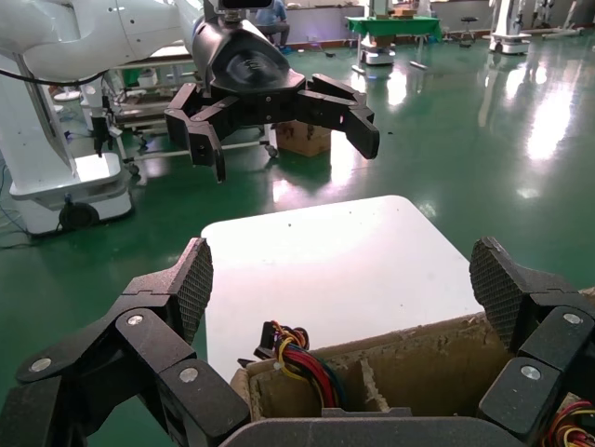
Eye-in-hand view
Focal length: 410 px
the surface at column 272, row 426 ↔ the surface at column 239, row 277 distance (centimeters)	77
farther object (the surface at column 187, row 364 | the surface at column 543, row 165)	surface at column 543, row 165
deeper of the surface at column 35, row 250 and the surface at column 303, row 137	surface at column 303, row 137
distance the surface at column 187, row 364 to the surface at column 35, row 250 (centimeters)	257
the surface at column 272, row 426 distance from lens (centimeters)	7
